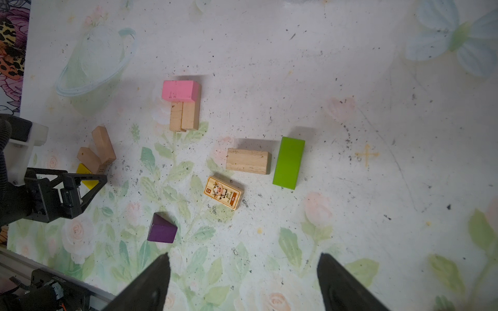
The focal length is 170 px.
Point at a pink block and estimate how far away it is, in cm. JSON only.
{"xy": [179, 91], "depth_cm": 28.3}
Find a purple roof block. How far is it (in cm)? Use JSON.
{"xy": [161, 230], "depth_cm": 29.6}
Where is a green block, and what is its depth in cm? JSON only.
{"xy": [291, 146], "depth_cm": 22.3}
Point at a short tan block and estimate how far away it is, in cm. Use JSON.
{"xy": [249, 161], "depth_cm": 24.0}
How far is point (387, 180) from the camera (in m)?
0.213
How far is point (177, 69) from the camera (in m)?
0.324
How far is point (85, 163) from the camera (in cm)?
37.2
